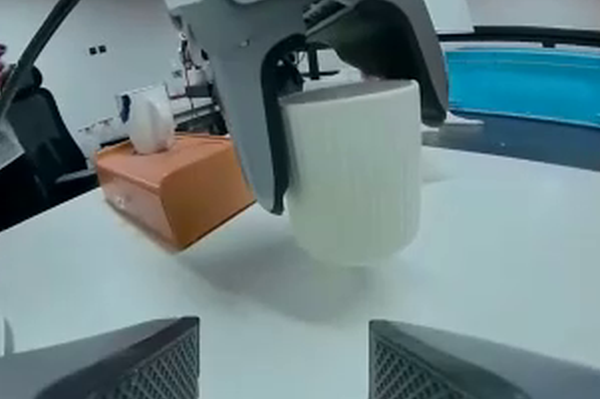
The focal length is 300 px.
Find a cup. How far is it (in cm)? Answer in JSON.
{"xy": [349, 136], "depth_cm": 13.4}
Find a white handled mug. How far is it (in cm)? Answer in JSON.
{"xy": [146, 106], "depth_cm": 38.3}
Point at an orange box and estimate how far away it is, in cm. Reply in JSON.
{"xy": [186, 188], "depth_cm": 30.2}
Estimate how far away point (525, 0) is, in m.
3.31
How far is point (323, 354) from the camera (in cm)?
18.5
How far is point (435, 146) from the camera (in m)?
0.49
